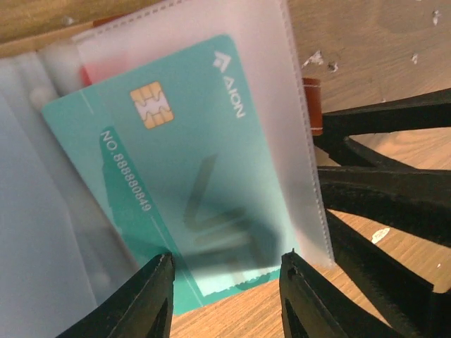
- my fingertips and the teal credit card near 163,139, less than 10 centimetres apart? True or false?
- True
